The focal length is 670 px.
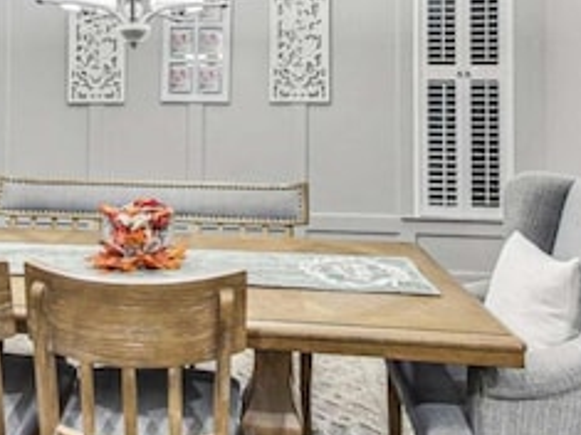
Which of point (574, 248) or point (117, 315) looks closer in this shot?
point (117, 315)

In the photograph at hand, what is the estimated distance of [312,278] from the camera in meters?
2.19

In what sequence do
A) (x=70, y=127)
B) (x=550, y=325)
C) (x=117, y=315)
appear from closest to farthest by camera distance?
(x=117, y=315) → (x=550, y=325) → (x=70, y=127)

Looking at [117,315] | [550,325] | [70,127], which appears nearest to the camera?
[117,315]

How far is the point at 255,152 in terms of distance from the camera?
14.0 feet

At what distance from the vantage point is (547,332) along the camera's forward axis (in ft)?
6.60

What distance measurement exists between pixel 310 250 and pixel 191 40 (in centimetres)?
211

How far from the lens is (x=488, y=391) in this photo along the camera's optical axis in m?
1.90

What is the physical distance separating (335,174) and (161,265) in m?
2.35

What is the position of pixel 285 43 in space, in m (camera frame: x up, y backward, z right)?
(1.10, -4.15, -0.05)

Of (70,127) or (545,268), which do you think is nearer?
(545,268)

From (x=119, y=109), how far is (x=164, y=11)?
75.4 inches

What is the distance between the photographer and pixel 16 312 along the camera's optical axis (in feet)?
5.39

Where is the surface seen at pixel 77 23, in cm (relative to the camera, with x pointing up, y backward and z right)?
(127, -410, -139)

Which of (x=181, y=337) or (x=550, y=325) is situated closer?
(x=181, y=337)

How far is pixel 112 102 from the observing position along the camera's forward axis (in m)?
4.20

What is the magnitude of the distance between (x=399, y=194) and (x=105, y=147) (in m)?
1.88

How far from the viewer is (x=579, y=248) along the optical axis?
212cm

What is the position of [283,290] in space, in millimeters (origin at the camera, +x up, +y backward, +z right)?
(-200, -2041, -39)

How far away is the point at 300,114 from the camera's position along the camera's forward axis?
423 cm

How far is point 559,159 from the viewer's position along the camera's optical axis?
4.07 metres

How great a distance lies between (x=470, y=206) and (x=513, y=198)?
69.1 inches

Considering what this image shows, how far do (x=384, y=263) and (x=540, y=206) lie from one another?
0.55 metres
